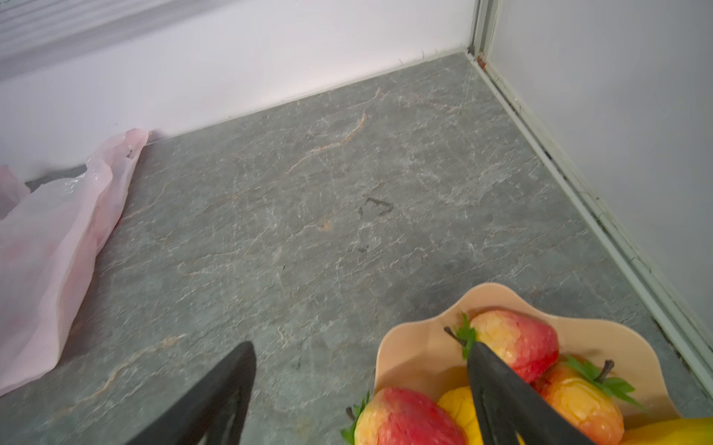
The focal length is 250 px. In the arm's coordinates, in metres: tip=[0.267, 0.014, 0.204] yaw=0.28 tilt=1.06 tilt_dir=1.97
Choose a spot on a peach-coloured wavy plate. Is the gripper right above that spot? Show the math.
Peach-coloured wavy plate: pixel (416, 347)
Where the gripper would land: (393, 373)
Offset right in the picture ≈ 0.022 m
Offset up in the picture ≈ 0.019 m
Picture right, in the arm's axes = (cos(yaw), sin(yaw)) = (cos(0.28), sin(0.28)) = (0.961, 0.276)
Picture up, in the arm's axes = (-sin(yaw), cos(yaw)) = (-0.276, 0.961)
Move = offset right × picture right + offset up × picture up = 0.022 × (0.961, 0.276) + 0.019 × (-0.276, 0.961) = (0.016, 0.024) m
New position = tip + move = (0.267, 0.014) + (0.016, 0.024) = (0.283, 0.038) m
Length of the move = √(0.016² + 0.024²) = 0.029 m
Lined up (within 0.02 m)? 0.029 ≥ 0.02, so no
